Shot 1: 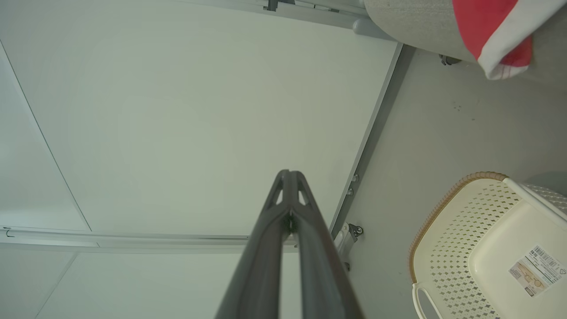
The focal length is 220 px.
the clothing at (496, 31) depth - 16.0 centimeters
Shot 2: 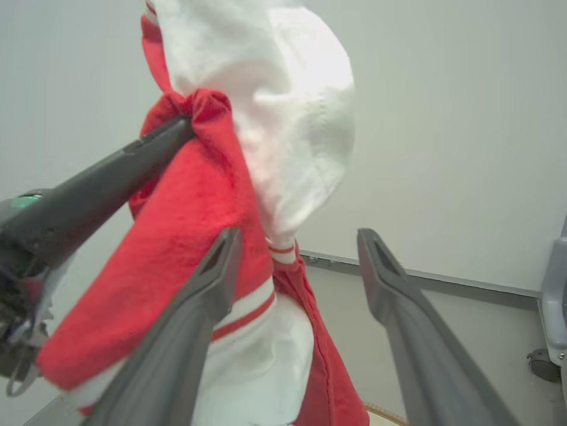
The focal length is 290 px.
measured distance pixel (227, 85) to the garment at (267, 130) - 3.0 centimeters
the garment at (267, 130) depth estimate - 12.5 centimeters
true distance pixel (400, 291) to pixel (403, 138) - 70.0 centimeters
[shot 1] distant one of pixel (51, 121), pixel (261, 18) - pixel (51, 121)
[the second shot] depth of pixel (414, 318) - 6.8 centimeters
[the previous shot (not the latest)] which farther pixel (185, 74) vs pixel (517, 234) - pixel (185, 74)
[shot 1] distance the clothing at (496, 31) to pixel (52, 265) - 146.4 centimeters
